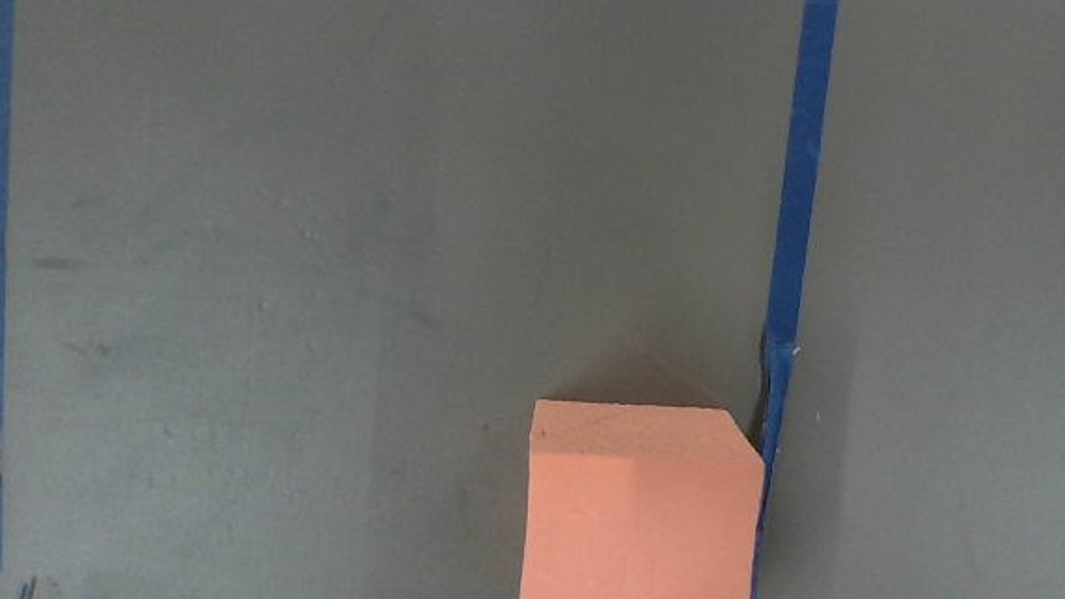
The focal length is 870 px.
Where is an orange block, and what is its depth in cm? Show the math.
Position in the image: (644, 491)
Edges: (526, 545), (749, 561)
Span in pixels = √((749 - 526)² + (561 - 545)²) = 224 px
Real span ≈ 5.4 cm
Distance = focal length × real span / span in pixels = 870 × 5.4 / 224 = 21.0 cm
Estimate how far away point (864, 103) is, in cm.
25.4
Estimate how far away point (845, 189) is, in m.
0.258
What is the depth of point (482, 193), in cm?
25.5
